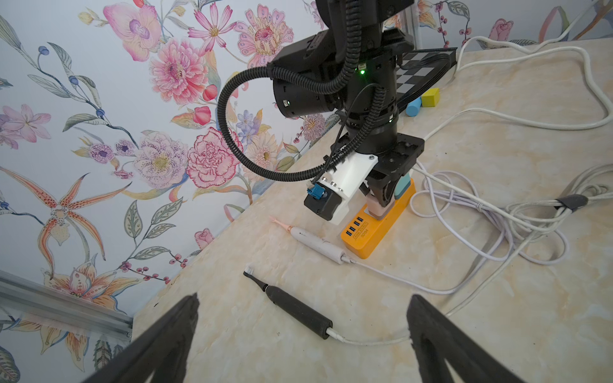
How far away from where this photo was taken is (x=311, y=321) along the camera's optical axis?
1.025ft

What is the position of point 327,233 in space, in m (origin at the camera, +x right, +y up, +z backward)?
(0.047, -0.086, -0.425)

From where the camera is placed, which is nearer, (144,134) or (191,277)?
(144,134)

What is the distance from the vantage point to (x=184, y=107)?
484 millimetres

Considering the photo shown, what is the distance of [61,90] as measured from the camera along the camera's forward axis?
1.250 ft

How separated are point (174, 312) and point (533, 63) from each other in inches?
28.47

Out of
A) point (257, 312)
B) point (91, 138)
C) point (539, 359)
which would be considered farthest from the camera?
point (91, 138)

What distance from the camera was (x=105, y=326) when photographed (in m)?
0.519

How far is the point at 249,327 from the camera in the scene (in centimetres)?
37.5

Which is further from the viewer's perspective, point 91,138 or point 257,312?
point 91,138

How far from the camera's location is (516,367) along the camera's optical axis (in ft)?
0.708

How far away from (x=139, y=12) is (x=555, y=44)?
855mm

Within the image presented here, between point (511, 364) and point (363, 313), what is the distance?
155mm

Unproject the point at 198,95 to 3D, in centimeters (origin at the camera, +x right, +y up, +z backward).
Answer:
(-24.0, 19.5, -49.1)

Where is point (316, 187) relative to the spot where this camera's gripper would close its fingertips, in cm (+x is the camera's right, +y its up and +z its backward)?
(1.5, 4.9, -16.0)

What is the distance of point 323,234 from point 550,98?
474 mm

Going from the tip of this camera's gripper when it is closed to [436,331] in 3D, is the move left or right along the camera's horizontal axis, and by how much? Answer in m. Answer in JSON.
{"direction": "right", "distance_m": 0.047}

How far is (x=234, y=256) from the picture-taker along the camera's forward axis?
19.88 inches

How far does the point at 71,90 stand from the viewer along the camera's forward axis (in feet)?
1.272

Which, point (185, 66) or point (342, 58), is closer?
point (342, 58)

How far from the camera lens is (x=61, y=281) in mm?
468

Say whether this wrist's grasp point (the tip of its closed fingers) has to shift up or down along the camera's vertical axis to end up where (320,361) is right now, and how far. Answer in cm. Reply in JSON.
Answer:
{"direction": "down", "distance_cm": 17.5}

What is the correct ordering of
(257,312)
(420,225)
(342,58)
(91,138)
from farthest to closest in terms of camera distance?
(91,138)
(257,312)
(420,225)
(342,58)

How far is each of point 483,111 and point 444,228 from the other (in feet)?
0.899

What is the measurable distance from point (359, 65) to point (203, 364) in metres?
0.482

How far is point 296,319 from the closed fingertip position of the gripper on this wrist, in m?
0.278

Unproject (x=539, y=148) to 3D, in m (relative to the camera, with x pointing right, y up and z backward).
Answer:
(0.375, 0.056, -0.341)
